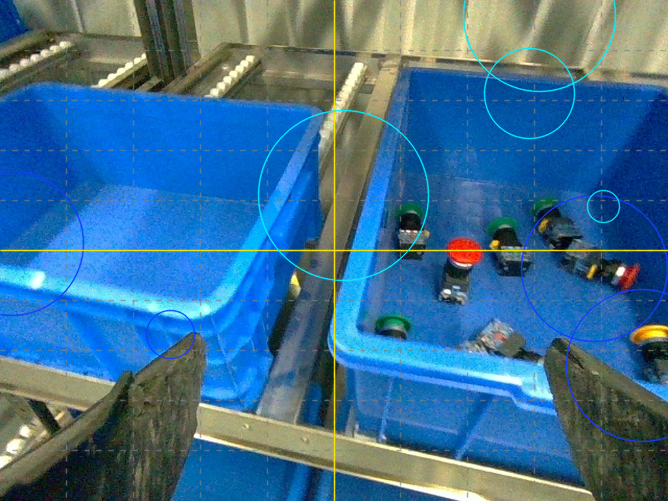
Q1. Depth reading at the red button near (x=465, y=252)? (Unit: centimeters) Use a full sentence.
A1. The depth at the red button near (x=465, y=252) is 48.4 centimetres.

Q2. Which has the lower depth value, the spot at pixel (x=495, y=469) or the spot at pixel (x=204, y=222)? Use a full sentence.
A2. From the camera's viewpoint, the closer of the spot at pixel (x=495, y=469) and the spot at pixel (x=204, y=222) is the spot at pixel (x=495, y=469).

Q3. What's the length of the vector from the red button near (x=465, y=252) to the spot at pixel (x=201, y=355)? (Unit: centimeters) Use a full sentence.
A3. The actual distance between the red button near (x=465, y=252) and the spot at pixel (x=201, y=355) is close to 42.7 centimetres.

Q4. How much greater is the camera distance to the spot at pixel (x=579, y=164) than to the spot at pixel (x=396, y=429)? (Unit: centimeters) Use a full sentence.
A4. The difference in camera distance, the spot at pixel (x=579, y=164) minus the spot at pixel (x=396, y=429), is 27.7 centimetres.

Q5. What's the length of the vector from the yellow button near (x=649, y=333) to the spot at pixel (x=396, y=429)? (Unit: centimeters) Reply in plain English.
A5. Straight-line distance, the yellow button near (x=649, y=333) to the spot at pixel (x=396, y=429): 28.6 centimetres.

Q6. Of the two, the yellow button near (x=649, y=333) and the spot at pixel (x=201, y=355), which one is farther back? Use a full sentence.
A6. Ranking the yellow button near (x=649, y=333) and the spot at pixel (x=201, y=355) by depth, the farther comes out as the yellow button near (x=649, y=333).

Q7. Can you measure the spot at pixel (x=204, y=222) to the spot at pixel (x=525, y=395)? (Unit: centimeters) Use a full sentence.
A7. The distance from the spot at pixel (x=204, y=222) to the spot at pixel (x=525, y=395) is 47.6 centimetres.

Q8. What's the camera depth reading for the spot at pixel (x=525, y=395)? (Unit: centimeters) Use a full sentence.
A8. The camera is separated from the spot at pixel (x=525, y=395) by 23.6 centimetres.

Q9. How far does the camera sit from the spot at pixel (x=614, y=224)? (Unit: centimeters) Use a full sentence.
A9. The z-distance from the camera to the spot at pixel (x=614, y=224) is 58.9 centimetres.

